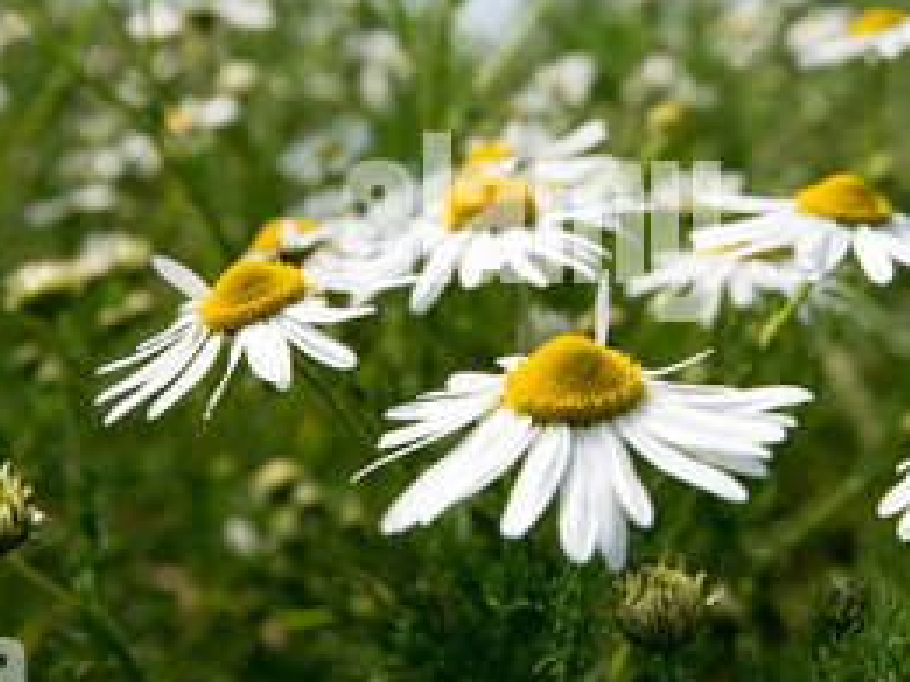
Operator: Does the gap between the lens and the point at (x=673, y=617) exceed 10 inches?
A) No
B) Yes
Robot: A) No
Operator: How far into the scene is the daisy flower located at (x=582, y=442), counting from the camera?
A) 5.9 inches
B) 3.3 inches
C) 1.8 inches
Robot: A) 5.9 inches
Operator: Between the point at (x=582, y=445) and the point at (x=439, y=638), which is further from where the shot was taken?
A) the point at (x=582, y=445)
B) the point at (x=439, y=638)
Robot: B) the point at (x=439, y=638)
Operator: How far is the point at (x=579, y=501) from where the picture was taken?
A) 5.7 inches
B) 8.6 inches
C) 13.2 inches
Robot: A) 5.7 inches
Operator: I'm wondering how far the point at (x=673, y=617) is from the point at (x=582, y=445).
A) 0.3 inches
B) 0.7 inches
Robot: B) 0.7 inches
